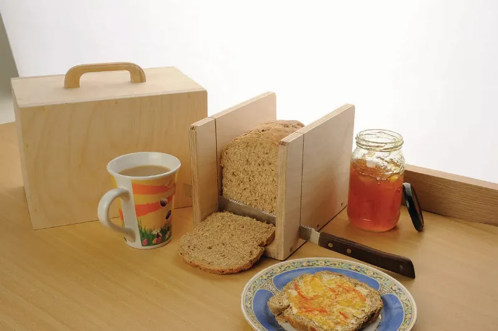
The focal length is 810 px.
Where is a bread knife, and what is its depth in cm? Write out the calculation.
Location: (330, 241)
Endpoints: (218, 201), (414, 270)
Span in the image = √((414 - 218)² + (270 - 201)²) = 208 px
True span ≈ 23.6 cm
Distance = focal length × true span / span in the image = 810 × 23.6 / 208 = 91.9 cm
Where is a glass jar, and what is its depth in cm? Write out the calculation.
Location: (376, 180)
Endpoints: (372, 230), (380, 130)
Span in the image = √((380 - 372)² + (230 - 130)²) = 100 px
True span ≈ 12.1 cm
Distance = focal length × true span / span in the image = 810 × 12.1 / 100 = 98.0 cm
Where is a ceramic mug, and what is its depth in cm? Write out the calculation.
Location: (141, 199)
Endpoints: (139, 247), (145, 152)
Span in the image = √((145 - 139)² + (247 - 152)²) = 95 px
True span ≈ 11.2 cm
Distance = focal length × true span / span in the image = 810 × 11.2 / 95 = 95.5 cm
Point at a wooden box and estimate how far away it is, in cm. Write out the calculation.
Location: (98, 132)
Endpoints: (23, 169), (198, 85)
Span in the image = √((198 - 23)² + (169 - 85)²) = 194 px
True span ≈ 24.2 cm
Distance = focal length × true span / span in the image = 810 × 24.2 / 194 = 101.0 cm
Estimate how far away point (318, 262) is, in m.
0.90
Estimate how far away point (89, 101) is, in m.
0.98
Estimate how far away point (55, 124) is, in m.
0.97
